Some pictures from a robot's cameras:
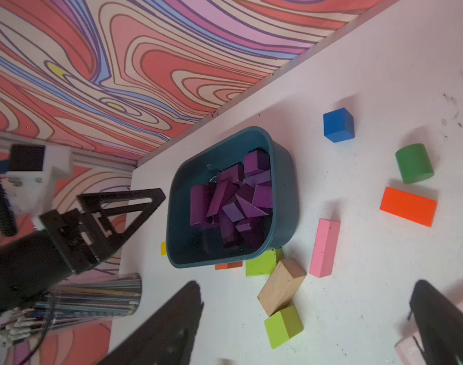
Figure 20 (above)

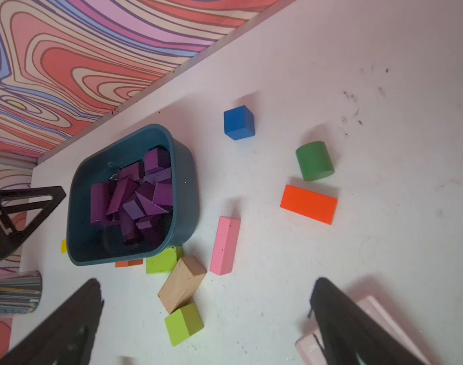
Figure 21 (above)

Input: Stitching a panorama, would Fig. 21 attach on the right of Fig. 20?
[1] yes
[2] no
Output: 1
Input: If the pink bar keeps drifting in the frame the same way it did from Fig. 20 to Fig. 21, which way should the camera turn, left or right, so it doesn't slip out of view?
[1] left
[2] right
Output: 1
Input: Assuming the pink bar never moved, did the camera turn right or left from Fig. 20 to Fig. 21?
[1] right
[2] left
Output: 1
